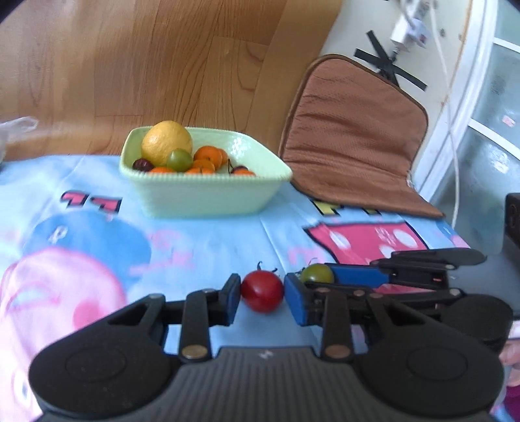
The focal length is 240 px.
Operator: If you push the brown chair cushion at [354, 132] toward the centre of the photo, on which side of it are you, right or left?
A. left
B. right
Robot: B.
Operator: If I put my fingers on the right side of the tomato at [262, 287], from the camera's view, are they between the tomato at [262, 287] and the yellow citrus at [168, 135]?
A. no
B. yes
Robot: A.
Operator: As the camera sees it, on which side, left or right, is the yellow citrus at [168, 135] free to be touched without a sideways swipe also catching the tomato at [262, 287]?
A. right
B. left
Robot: B.
